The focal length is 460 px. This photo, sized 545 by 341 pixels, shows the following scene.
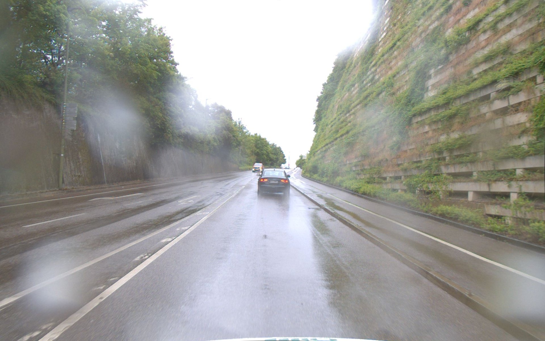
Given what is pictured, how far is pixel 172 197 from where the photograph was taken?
21.1 meters

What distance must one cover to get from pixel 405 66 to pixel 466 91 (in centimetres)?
1064

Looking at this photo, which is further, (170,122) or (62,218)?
(170,122)

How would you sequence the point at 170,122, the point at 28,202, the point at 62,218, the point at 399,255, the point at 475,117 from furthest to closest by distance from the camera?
the point at 170,122, the point at 28,202, the point at 475,117, the point at 62,218, the point at 399,255

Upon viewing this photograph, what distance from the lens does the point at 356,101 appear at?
3875 centimetres

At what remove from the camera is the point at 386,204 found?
18780 mm

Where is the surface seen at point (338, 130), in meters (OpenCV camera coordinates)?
(6.23, -3.60, 46.14)

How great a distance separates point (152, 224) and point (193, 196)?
411 inches

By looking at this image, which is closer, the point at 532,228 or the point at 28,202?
the point at 532,228

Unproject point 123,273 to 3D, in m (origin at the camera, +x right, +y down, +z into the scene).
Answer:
(-2.18, 1.43, 6.51)

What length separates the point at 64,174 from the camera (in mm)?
21201

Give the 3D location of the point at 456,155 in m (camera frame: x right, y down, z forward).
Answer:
(6.24, -0.39, 15.92)

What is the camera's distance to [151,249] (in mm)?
8330

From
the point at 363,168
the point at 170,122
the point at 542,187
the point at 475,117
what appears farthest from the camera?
the point at 170,122

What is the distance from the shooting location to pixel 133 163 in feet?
99.0

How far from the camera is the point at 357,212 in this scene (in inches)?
598

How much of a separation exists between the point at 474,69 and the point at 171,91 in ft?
89.5

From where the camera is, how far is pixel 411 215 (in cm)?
1459

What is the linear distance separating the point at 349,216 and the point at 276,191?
32.6 ft

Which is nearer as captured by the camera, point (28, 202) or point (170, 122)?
point (28, 202)

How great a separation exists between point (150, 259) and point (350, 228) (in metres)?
6.11

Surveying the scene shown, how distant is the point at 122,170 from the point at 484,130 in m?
21.1

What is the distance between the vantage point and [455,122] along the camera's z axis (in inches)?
661
